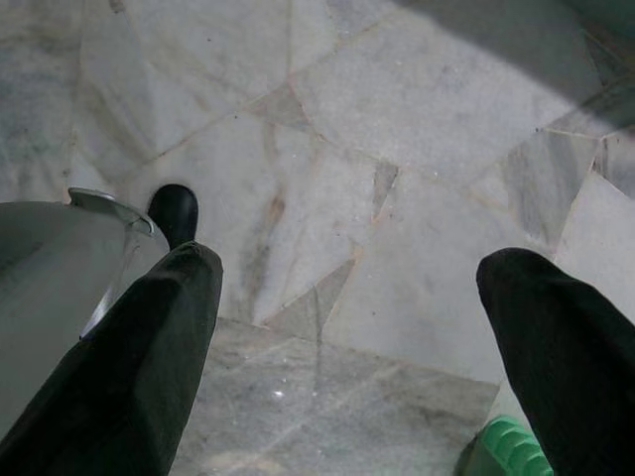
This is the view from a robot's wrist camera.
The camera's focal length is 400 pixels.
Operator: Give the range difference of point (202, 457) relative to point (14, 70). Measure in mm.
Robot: about 97 millimetres
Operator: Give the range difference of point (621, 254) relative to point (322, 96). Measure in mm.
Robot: about 143 millimetres
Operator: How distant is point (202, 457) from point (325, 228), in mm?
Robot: about 424 millimetres
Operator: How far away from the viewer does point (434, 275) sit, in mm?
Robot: about 684 millimetres
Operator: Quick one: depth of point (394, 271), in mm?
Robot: about 670 millimetres
